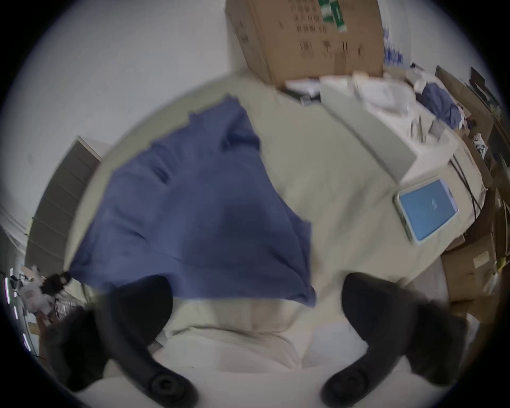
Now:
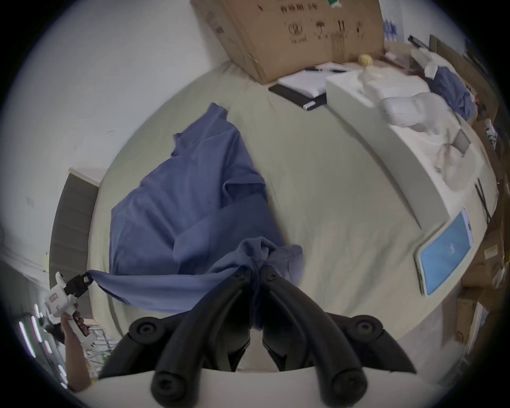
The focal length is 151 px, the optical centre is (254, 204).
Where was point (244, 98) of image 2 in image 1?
[255, 93]
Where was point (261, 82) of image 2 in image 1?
[270, 83]
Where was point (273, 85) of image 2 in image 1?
[280, 85]
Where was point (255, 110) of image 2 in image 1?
[262, 100]
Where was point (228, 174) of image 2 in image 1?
[231, 133]
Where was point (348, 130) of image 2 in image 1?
[333, 116]
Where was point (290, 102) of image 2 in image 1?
[291, 97]
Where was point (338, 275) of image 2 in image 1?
[317, 205]
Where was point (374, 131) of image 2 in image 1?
[351, 112]
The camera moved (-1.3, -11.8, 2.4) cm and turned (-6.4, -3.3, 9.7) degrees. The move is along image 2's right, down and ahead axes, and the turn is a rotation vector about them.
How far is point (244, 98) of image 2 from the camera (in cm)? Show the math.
Same point in image 1: (255, 93)
Lens distortion: too large to triangulate
Estimated depth: about 34.2 cm
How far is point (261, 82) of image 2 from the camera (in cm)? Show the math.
Same point in image 1: (270, 83)
Lens distortion: too large to triangulate
Estimated depth: about 34.3 cm
